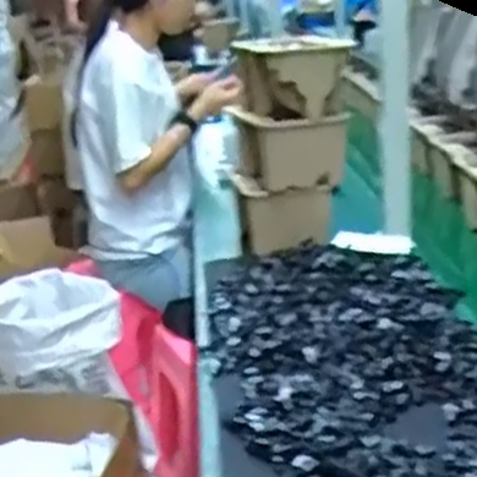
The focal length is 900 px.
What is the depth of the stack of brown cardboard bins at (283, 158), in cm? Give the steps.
Endpoints: (293, 35), (280, 249)
Physical span ≈ 33.8 cm
Span in pixels = √((293 − 280)² + (249 − 35)²) = 214 px
Depth = focal length × physical span ÷ span in pixels = 900 × 33.8 ÷ 214 = 142.1 cm
